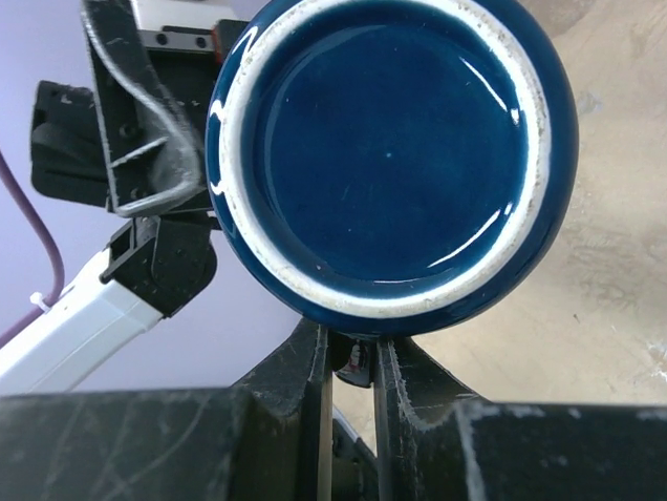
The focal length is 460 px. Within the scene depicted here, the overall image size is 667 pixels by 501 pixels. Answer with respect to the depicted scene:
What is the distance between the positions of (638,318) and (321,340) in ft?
1.101

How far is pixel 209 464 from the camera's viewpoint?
0.032 meters

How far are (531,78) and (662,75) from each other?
0.369 meters

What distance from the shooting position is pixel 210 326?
0.757 metres

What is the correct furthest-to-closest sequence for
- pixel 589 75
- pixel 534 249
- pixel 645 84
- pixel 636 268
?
pixel 589 75 > pixel 645 84 > pixel 636 268 > pixel 534 249

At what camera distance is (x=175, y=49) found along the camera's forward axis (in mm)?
243

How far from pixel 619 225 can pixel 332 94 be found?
1.156ft

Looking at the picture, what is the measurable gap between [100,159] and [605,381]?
399 millimetres

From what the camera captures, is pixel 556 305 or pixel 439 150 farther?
pixel 556 305

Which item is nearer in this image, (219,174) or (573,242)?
(219,174)

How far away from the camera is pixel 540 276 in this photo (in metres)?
0.420

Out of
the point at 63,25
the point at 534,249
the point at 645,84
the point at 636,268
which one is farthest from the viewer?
the point at 63,25

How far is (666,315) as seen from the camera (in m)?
0.320

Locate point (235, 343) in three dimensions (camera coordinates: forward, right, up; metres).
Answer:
(0.784, -0.166, -0.159)

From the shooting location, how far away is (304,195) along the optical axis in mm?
110

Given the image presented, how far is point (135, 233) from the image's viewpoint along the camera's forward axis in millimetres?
339

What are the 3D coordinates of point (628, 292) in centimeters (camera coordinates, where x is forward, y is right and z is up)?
(34.7, 23.5, -3.3)

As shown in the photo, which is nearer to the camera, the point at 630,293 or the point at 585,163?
the point at 630,293

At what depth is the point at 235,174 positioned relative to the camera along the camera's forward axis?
0.103 meters

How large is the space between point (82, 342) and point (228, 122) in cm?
30.1

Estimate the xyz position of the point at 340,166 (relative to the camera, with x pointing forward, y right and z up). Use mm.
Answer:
(108, 2, 20)

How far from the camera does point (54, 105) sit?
10.75 inches

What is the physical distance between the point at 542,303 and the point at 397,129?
1.194 ft
